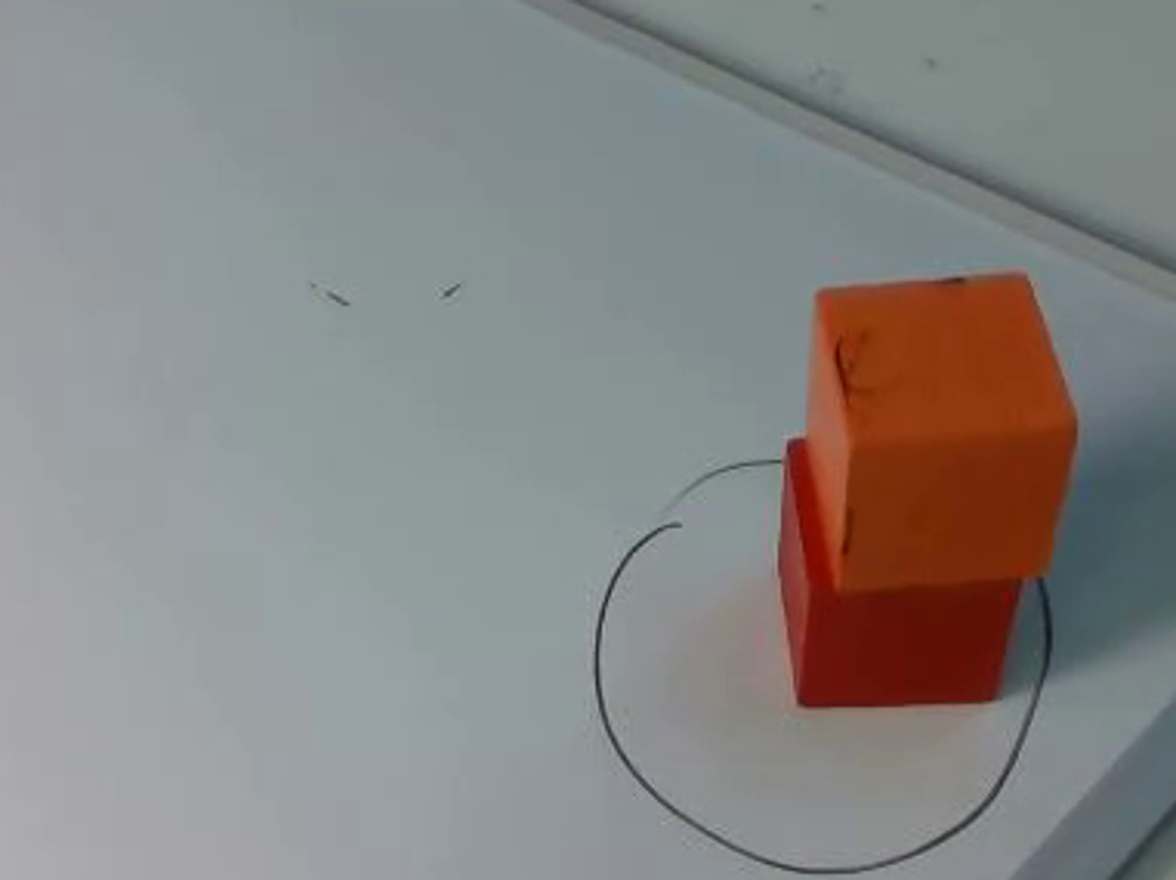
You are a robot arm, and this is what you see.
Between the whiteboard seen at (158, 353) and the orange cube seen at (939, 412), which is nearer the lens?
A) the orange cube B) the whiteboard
A
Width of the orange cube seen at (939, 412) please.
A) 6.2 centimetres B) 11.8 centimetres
A
